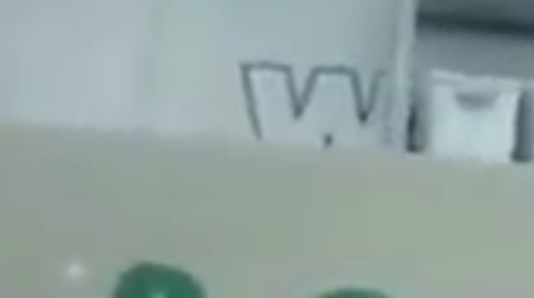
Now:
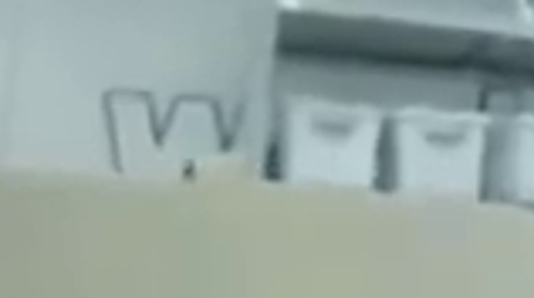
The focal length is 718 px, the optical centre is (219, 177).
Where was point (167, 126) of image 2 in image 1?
[305, 98]
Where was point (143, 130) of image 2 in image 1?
[282, 101]
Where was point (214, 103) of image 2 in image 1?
[352, 75]
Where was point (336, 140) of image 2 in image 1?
[475, 112]
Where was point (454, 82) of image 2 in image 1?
out of view
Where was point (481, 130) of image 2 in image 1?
out of view
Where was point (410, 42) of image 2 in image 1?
out of view
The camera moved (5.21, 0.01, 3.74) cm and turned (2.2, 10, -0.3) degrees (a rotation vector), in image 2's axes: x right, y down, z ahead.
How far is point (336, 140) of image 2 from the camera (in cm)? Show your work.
Same point in image 1: (475, 112)
Lens distortion: too large to triangulate
Depth ≈ 204.4 cm
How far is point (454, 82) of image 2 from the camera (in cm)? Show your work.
Same point in image 1: out of view, so can't triangulate
Depth ≈ 258.1 cm
